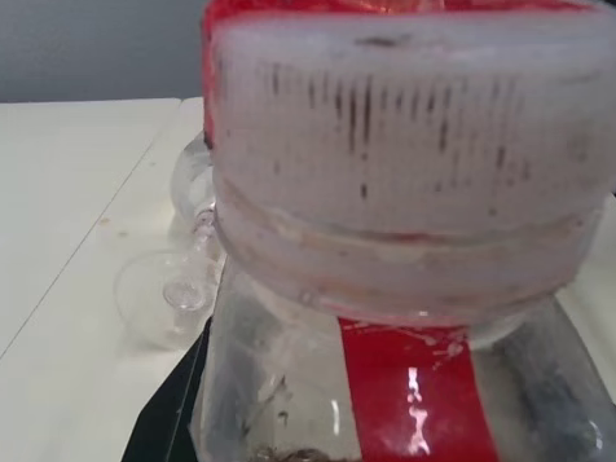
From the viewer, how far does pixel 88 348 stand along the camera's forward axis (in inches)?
11.37

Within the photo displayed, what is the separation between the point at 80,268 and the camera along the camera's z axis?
35.5cm

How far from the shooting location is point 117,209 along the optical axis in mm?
420

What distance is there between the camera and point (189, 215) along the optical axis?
14.56 inches

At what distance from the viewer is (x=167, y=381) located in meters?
0.073

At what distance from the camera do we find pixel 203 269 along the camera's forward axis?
0.323 metres

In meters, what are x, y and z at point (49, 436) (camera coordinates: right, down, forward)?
(-0.125, 0.100, 0.242)

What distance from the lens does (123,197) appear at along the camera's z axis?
437 millimetres

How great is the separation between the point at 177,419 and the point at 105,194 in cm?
41.3

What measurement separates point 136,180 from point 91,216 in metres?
0.061

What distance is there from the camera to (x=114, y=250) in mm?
369

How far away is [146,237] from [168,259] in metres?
0.050

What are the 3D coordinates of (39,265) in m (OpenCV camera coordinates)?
(-0.191, 0.025, 0.363)

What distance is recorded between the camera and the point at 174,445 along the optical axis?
0.206 feet

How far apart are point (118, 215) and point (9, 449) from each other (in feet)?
0.688

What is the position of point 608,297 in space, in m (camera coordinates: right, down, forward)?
(0.198, 0.043, 0.326)
